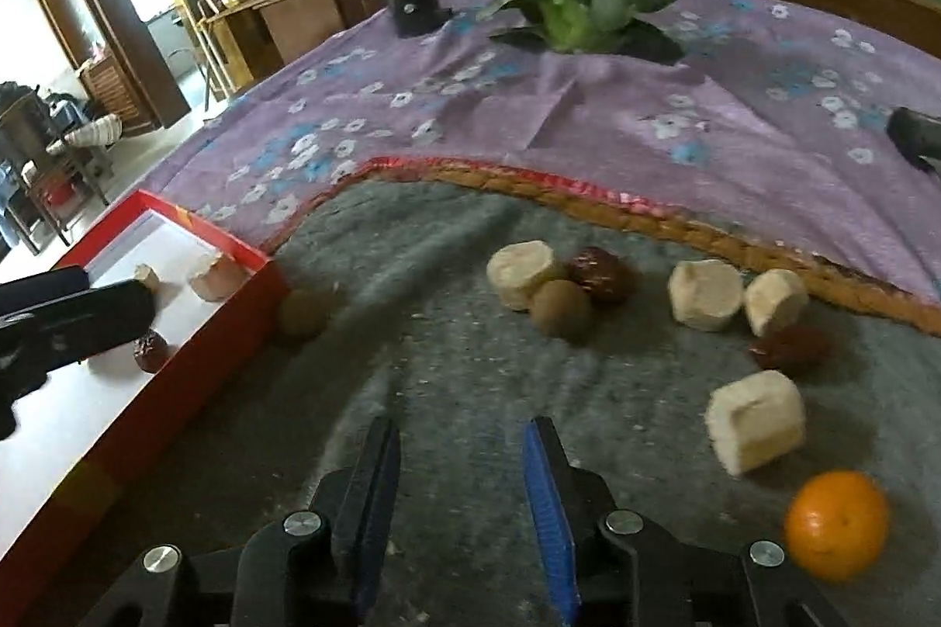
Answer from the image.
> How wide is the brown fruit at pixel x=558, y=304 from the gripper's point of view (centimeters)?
2.3cm.
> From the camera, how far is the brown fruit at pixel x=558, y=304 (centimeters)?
16.5cm.
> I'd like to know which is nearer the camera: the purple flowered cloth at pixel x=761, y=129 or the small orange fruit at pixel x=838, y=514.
The small orange fruit.
